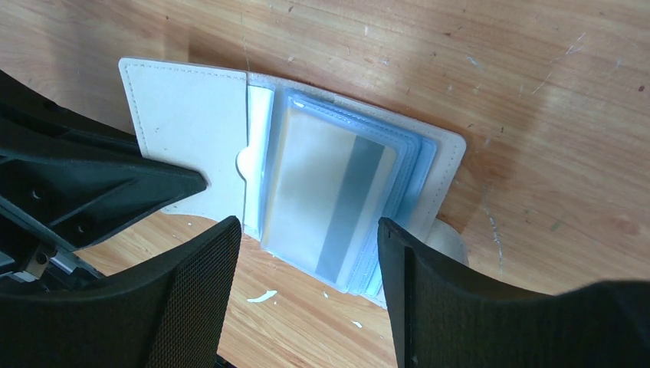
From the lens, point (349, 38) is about 13.5cm away.
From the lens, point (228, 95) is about 15.7cm away.
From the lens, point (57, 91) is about 24.0cm away.
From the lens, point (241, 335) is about 27.0cm away.
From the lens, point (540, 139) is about 12.0cm away.
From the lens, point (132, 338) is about 6.4cm away.
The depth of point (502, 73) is 11.6cm.
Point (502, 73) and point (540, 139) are 2.8cm apart.
